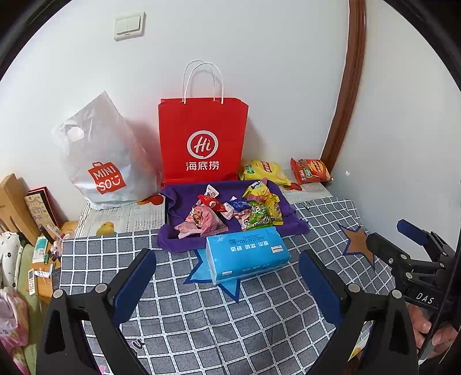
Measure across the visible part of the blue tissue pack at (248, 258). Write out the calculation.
Actual span ≈ 9.1 cm
Edge pixels: (242, 231), (252, 275)
Apparent span = √((252 - 242)² + (275 - 231)²) = 45 px
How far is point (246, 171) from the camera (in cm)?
57.9
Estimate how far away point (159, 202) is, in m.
0.493
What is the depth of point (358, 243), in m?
0.423
